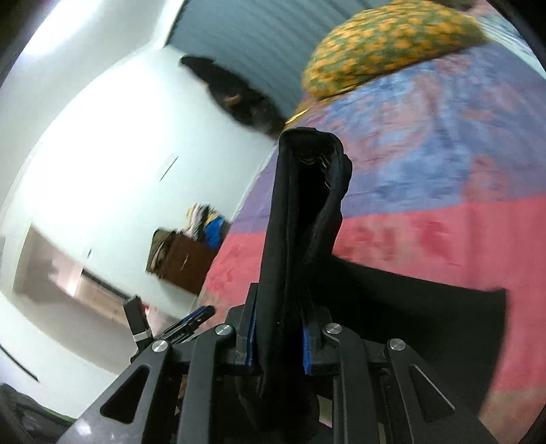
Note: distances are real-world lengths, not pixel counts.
> For the log: distance between the spot at x=267, y=198 and the spot at x=190, y=158? Roughly is fine.
1.81 m
> Where along the depth axis is the spot at x=138, y=322, counting from the camera? Roughly is fine.
0.27 m
> What is the direct line distance between the spot at x=138, y=322 and the spot at x=174, y=199? Roughly is fine.
2.00 m
